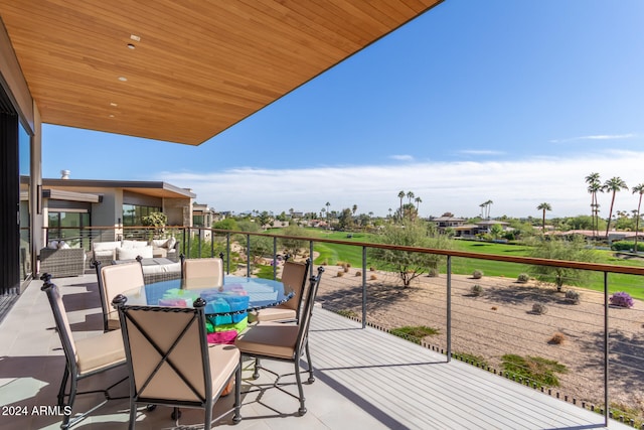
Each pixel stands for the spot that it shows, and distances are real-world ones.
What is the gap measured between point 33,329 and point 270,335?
2.85m

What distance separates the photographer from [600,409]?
85.0 inches

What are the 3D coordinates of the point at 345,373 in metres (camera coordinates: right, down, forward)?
(0.17, 1.17, 2.42)

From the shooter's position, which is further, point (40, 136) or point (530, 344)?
point (530, 344)

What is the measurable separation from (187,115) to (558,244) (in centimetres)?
1882

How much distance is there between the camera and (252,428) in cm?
177

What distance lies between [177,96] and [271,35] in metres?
2.30

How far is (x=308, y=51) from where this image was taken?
369 centimetres

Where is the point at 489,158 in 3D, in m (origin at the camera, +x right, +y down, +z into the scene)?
(20.59, -6.92, 40.28)

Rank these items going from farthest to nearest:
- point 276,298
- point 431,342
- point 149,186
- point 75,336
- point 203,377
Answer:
point 149,186, point 431,342, point 75,336, point 276,298, point 203,377

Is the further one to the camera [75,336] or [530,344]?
[530,344]

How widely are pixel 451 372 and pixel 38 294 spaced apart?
5568mm

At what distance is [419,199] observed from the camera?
5306 cm

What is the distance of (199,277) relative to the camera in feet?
9.91

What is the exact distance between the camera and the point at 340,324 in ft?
11.5

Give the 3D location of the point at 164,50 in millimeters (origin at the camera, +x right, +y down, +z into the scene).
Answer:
(-1751, -1823, 3645)

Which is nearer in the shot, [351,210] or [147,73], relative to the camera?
[147,73]

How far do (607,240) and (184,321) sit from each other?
40373 mm

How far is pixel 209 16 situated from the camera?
119 inches

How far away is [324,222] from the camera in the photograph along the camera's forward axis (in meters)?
62.4

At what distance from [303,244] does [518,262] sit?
74.1 feet

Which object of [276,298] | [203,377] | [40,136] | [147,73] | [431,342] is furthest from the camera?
[431,342]

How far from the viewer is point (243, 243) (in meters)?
21.9
